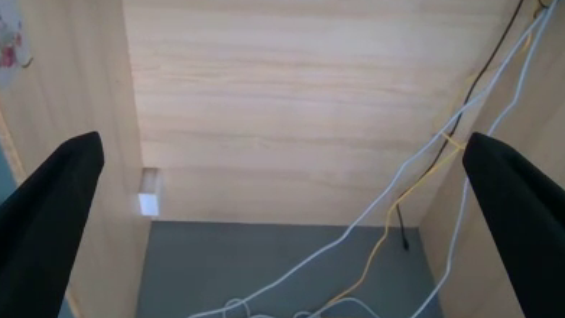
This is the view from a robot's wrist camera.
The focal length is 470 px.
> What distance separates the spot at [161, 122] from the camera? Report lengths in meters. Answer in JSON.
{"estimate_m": 1.029}
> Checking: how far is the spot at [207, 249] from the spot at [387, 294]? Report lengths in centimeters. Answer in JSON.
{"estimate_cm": 45.5}
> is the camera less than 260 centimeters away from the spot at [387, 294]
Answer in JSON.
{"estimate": true}
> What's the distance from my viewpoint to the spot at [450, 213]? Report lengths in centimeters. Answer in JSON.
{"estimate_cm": 117.5}
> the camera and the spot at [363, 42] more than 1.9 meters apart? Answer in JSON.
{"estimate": false}
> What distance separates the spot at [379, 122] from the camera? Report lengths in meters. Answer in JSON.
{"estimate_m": 1.069}
